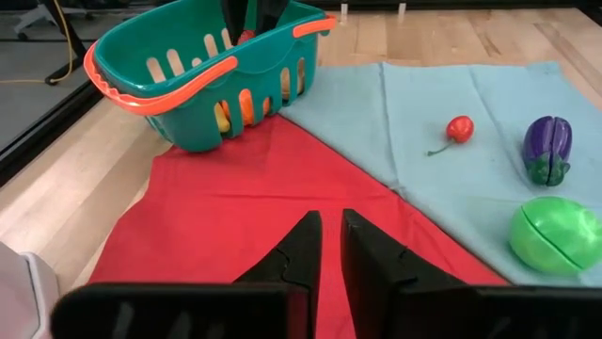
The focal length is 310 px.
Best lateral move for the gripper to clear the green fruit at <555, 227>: left.
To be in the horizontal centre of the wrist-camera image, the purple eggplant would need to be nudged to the left.
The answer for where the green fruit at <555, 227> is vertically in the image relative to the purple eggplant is down.
